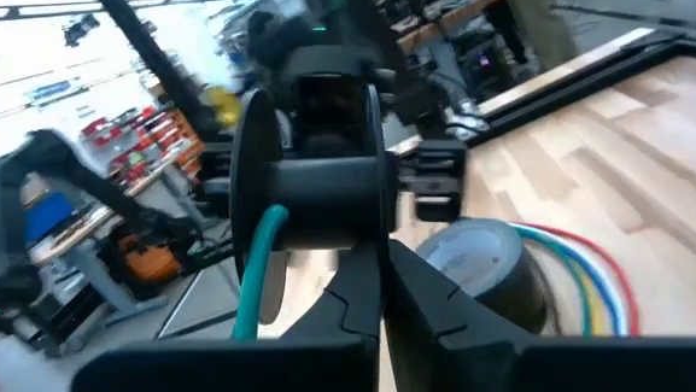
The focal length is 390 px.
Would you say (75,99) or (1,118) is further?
(75,99)

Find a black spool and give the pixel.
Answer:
(311,169)

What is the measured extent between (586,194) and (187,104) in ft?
2.037

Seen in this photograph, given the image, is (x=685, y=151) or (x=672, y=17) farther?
(x=672, y=17)

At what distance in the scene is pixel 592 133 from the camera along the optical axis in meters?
0.531

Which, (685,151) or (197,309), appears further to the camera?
(197,309)

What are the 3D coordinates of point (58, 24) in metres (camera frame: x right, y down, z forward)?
(-2.937, -1.738, 3.844)

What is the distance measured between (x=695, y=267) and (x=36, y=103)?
4.906 metres

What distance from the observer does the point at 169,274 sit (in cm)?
303.1

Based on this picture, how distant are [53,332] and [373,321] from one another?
3.725 meters

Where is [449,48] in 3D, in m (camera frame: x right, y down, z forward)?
(0.565, -0.822, 2.175)

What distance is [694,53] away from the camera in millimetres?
557

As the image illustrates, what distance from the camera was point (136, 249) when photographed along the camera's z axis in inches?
114.24

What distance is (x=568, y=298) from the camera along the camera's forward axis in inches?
13.56

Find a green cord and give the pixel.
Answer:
[257, 267]

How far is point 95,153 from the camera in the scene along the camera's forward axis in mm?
4075

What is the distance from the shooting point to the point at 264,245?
0.104 m

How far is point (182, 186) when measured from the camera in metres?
3.753

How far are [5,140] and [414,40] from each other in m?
3.936
